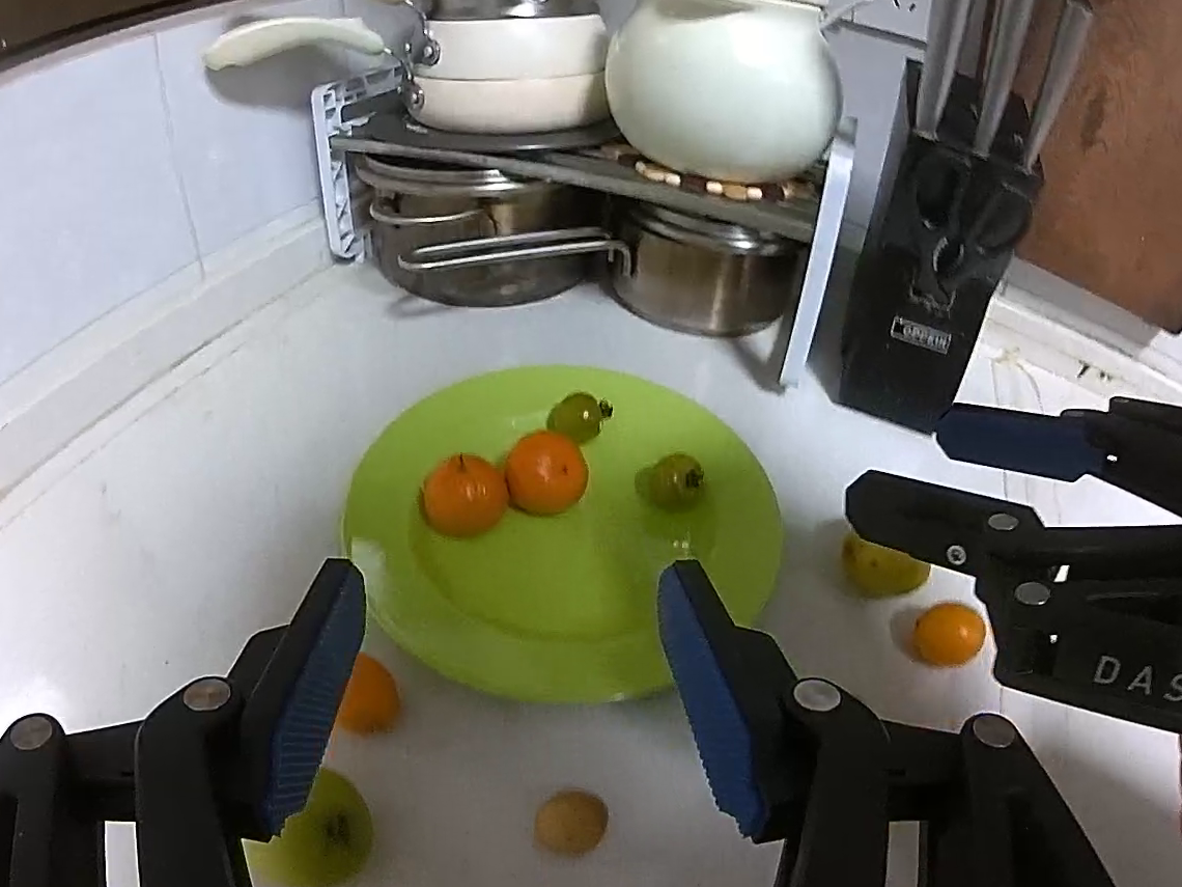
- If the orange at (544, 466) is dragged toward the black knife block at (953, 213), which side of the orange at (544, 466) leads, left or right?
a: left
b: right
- b
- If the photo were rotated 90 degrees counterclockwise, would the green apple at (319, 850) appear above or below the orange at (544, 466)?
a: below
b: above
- a
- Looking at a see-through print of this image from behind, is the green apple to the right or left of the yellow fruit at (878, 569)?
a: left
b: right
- b
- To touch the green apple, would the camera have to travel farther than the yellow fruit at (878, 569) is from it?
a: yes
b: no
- b
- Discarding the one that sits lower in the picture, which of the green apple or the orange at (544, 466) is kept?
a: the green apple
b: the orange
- b
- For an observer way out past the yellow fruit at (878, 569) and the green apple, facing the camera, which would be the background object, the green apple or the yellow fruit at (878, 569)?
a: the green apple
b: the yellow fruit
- a
